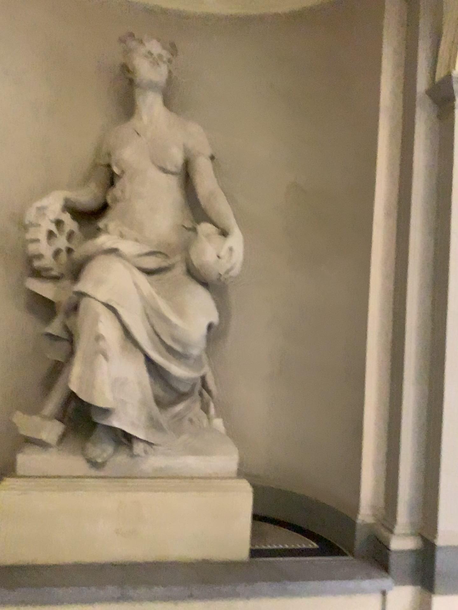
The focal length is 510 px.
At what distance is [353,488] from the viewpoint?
3.65 m

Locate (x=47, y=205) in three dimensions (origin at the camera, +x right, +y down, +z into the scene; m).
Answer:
(-1.26, -0.68, 3.52)

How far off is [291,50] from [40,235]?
8.66 ft

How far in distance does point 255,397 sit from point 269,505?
2.80 ft

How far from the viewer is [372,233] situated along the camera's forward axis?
3564 mm

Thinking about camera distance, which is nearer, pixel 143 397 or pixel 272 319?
pixel 143 397

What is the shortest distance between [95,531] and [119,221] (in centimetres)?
207

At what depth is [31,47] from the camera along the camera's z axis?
3.99m

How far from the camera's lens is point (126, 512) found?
3.15 meters

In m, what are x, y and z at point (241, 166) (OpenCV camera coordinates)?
(0.10, -1.19, 4.41)

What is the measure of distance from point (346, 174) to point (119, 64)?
2.15 m

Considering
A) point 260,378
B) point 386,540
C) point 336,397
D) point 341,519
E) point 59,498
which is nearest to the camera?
point 59,498

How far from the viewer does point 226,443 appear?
139 inches

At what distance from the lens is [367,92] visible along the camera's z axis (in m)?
3.87

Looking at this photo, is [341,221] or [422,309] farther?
[341,221]

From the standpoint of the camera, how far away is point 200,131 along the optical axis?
394 cm

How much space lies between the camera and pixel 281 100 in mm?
4332

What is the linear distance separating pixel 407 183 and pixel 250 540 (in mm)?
2698

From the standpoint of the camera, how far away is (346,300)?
3.86m

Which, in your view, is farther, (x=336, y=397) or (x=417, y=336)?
(x=336, y=397)

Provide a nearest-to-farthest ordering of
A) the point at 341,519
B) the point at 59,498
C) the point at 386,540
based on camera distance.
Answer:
the point at 59,498 < the point at 386,540 < the point at 341,519

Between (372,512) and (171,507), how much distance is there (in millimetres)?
1383

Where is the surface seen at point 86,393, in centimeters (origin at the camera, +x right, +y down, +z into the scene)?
(-82, 51, 288)
